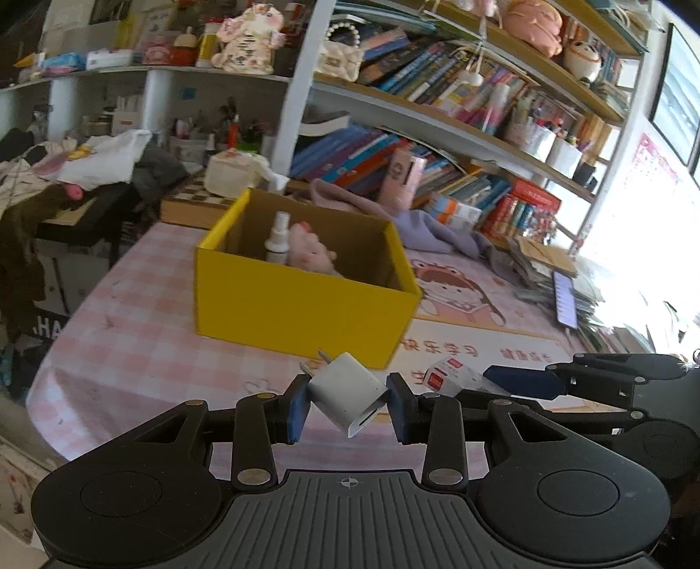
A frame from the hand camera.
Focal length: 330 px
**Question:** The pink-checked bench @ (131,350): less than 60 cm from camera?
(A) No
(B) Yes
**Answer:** (B)

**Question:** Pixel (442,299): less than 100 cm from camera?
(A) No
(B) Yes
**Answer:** (B)

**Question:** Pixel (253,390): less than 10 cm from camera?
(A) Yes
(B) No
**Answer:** (B)

